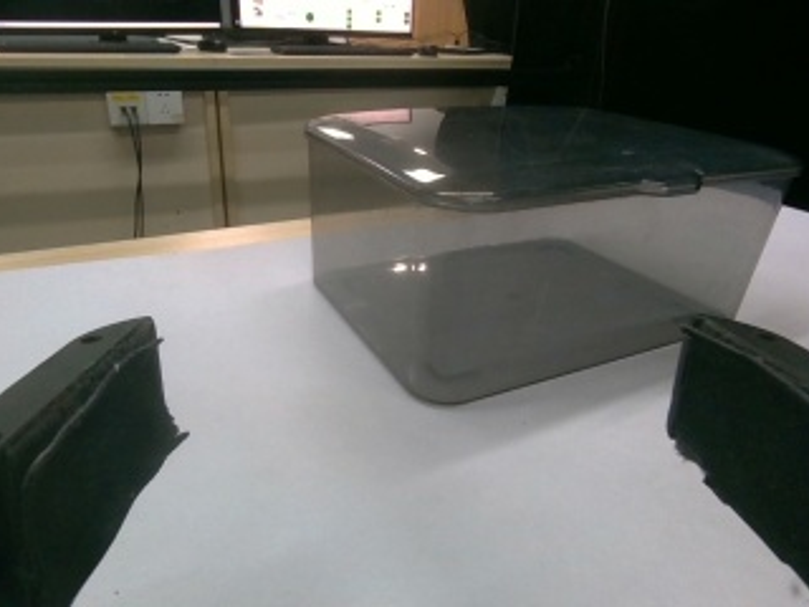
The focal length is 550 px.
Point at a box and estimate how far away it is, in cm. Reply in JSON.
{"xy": [532, 239], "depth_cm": 22.5}
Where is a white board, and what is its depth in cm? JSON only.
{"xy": [243, 418], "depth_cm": 24.2}
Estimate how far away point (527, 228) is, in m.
0.22
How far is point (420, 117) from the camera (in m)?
0.33
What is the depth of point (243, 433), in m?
0.23
